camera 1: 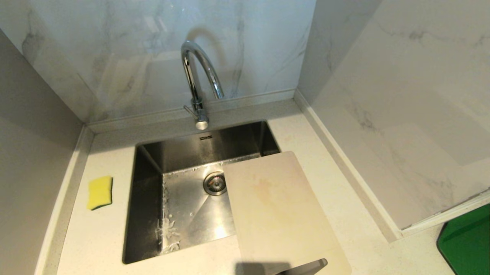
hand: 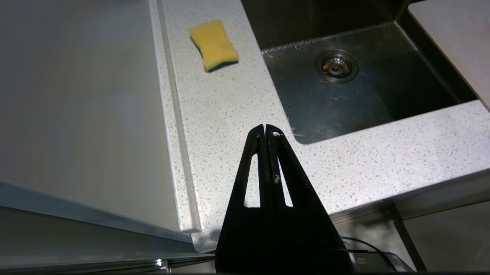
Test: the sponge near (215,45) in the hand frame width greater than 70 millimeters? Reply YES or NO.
NO
